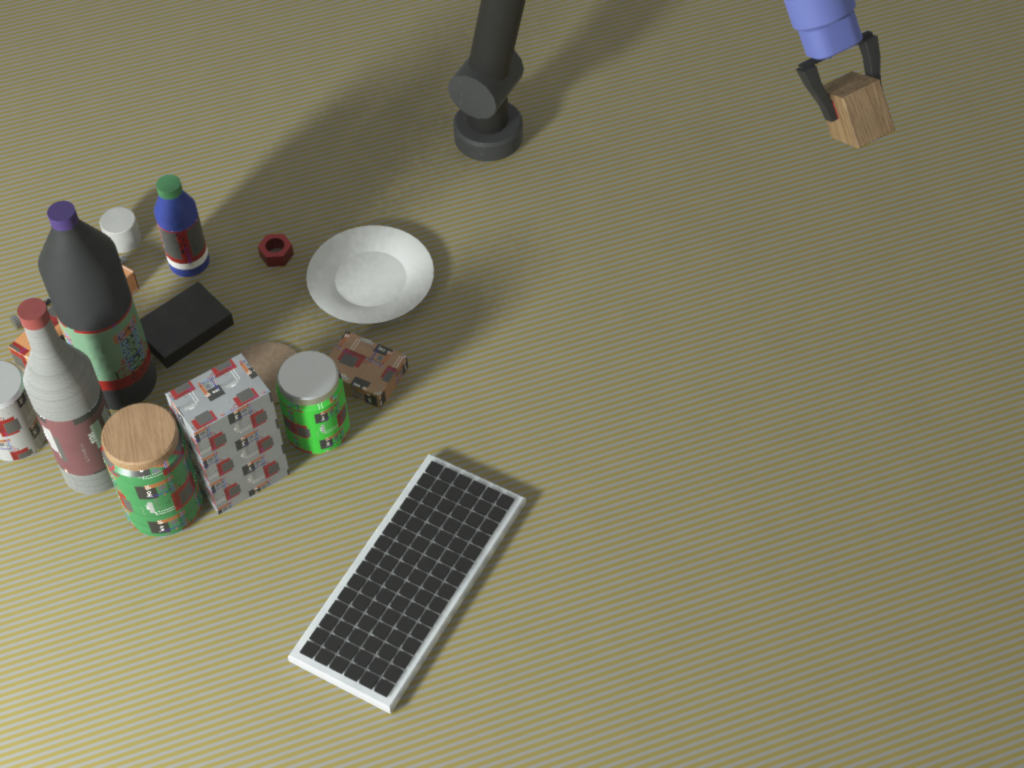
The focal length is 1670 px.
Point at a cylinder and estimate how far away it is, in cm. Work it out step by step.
Location: (121, 228)
Edge pixels: (111, 209), (131, 249)
Size in the image = √((131 - 111)² + (249 - 209)²) = 45 px
Actual size ≈ 5.8 cm
Distance from the camera = focal length × actual size / size in the image = 1670 × 5.8 / 45 = 215.2 cm
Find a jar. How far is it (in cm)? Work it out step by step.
Location: (312, 402)
Edge pixels: (302, 352), (324, 452)
Size in the image = √((324 - 302)² + (452 - 352)²) = 102 px
Actual size ≈ 12.6 cm
Distance from the camera = focal length × actual size / size in the image = 1670 × 12.6 / 102 = 206.3 cm
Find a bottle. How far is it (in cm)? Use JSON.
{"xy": [96, 306], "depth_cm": 186.7}
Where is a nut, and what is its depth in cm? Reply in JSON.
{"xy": [277, 256], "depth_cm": 213.5}
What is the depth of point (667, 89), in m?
2.33
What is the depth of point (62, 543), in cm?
191.4
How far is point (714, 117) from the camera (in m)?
2.29
